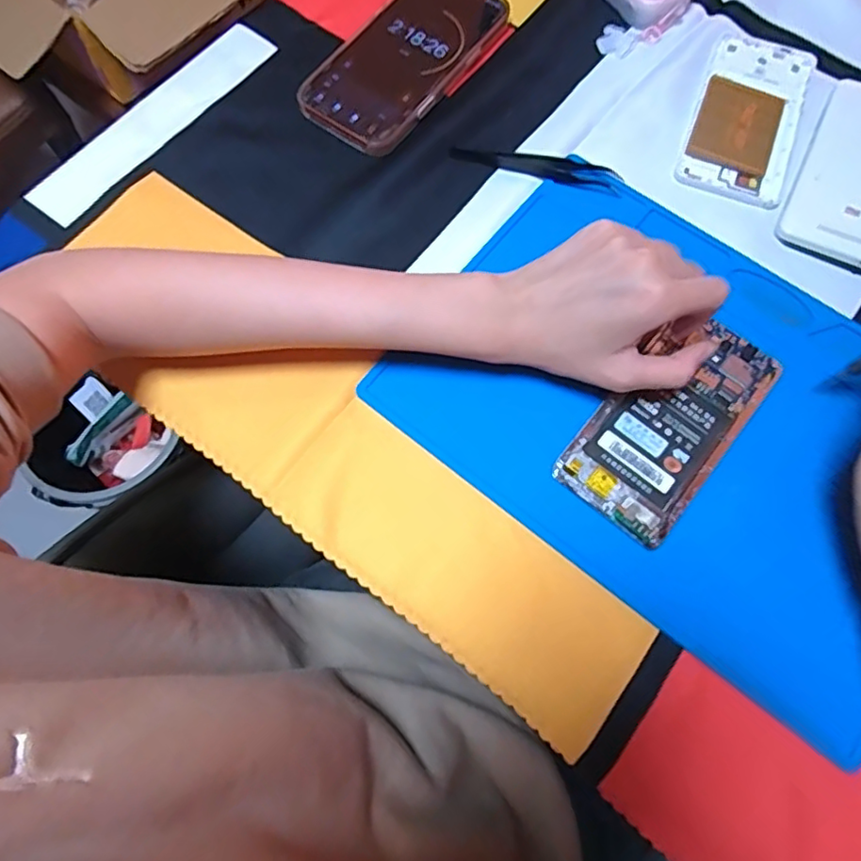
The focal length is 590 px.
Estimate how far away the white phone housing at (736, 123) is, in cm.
41.3
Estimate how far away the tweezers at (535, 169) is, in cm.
39.9
